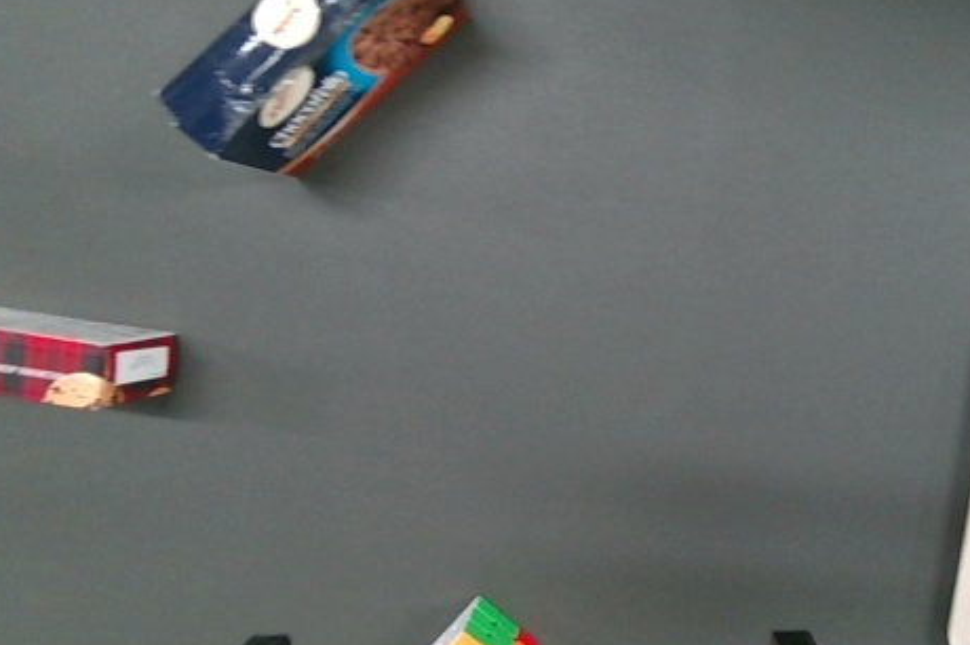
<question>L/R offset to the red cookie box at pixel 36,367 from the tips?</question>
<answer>It comes to 303 millimeters to the left.</answer>
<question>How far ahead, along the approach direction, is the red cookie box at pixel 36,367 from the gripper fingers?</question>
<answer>Something like 312 millimeters.</answer>
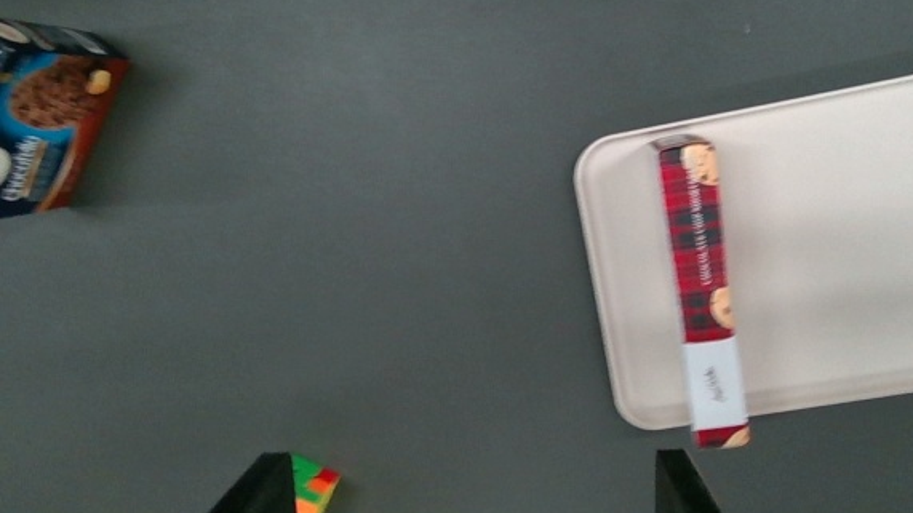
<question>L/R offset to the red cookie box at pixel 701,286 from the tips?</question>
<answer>It comes to 147 millimeters to the right.</answer>
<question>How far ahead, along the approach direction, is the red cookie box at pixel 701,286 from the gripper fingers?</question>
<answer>Something like 283 millimeters.</answer>
